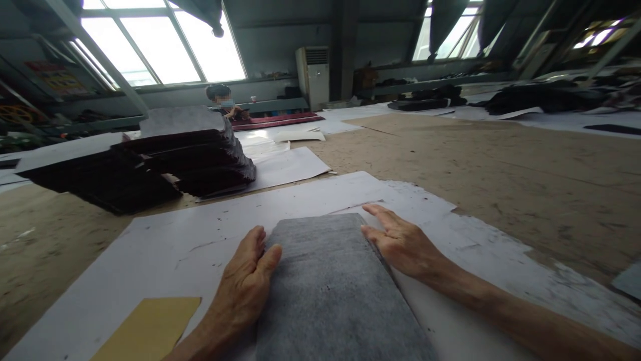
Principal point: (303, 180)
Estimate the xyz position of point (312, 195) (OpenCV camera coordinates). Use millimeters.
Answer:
(22, 46, 382)

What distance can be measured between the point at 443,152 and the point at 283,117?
1.21 m

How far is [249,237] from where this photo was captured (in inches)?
8.99

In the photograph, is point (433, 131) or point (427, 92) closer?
point (433, 131)

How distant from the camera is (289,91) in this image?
372.2 centimetres

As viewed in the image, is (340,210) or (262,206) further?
(262,206)

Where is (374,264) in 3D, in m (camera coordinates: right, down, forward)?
(0.093, 0.143, 0.208)

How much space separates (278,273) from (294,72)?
497.8cm

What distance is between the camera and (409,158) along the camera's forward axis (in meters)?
0.49

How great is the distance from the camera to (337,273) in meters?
0.20

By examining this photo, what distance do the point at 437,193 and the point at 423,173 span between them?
3.82 inches

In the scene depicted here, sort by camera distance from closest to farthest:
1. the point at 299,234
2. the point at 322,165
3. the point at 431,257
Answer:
the point at 431,257
the point at 299,234
the point at 322,165

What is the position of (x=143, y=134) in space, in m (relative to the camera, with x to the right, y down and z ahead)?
(-0.326, -0.127, 0.327)

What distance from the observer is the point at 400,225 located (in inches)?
7.73

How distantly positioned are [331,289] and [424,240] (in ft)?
0.43

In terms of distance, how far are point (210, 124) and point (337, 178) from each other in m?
0.34

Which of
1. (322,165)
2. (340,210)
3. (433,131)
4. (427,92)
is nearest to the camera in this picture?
(340,210)

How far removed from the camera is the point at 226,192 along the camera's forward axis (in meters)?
0.43

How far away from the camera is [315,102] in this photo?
3.45 m

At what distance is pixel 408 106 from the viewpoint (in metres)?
1.13

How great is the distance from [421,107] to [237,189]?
1367 millimetres

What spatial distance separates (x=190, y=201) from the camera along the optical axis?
42.4cm

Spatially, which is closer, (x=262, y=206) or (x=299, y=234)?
(x=299, y=234)
